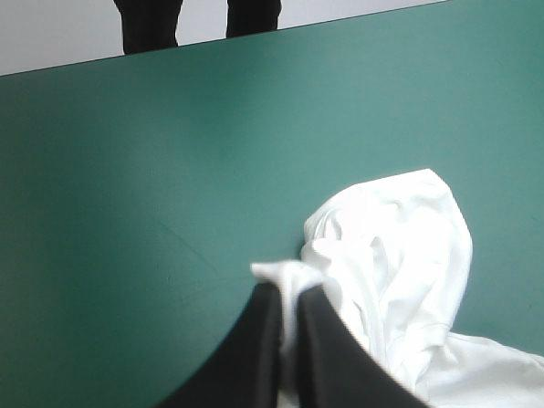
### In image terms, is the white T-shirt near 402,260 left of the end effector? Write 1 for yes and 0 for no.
0

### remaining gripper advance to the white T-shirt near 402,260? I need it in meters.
Around 0.278 m

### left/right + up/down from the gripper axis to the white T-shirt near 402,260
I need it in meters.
Right by 0.109 m, then down by 0.137 m

